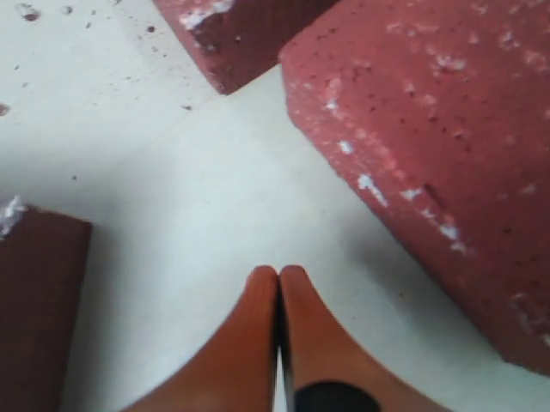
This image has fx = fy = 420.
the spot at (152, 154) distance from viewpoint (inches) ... 7.0
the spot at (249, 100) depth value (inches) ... 7.1
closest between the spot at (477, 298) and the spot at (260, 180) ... spot at (477, 298)
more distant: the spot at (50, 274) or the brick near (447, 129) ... spot at (50, 274)
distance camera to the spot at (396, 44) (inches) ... 4.8
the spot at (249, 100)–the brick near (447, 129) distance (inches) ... 3.5
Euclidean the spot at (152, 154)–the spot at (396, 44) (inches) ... 4.2
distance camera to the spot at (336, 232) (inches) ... 6.3
